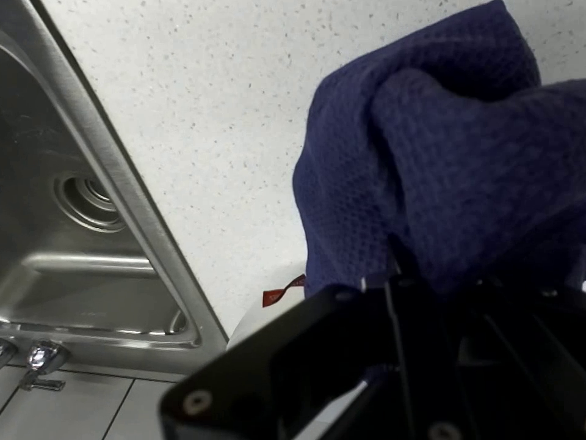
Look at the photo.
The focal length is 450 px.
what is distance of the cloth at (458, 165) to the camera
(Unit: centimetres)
The cloth at (458, 165) sits about 10.8 cm away.

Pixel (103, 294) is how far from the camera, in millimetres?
Approximately 679 mm.

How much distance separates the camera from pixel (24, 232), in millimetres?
It's about 684 mm away.

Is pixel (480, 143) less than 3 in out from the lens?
no

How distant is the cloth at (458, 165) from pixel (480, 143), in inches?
The distance is about 0.3 in.

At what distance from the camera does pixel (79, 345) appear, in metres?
Somewhere near 0.685 m.

